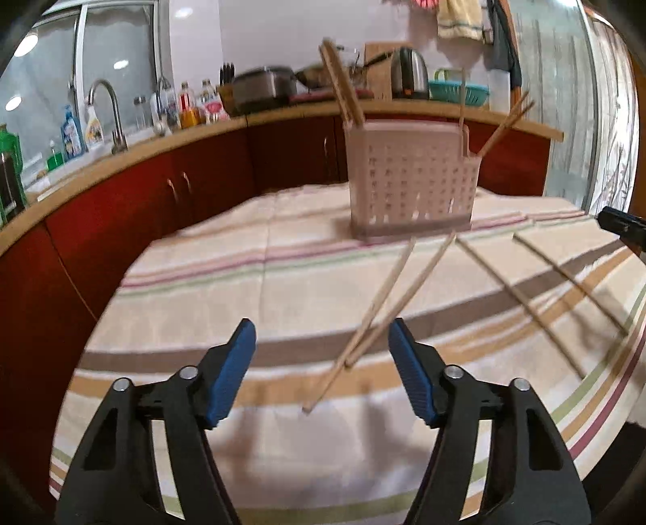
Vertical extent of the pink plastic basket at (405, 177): 14.3 cm.
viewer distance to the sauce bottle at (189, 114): 91.2 cm.
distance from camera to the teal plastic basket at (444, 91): 74.0 cm.
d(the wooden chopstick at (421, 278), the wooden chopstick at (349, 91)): 20.7 cm.
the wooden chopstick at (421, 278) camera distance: 24.7 cm.
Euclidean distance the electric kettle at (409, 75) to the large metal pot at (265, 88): 58.2 cm.
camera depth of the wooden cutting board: 94.7 cm.
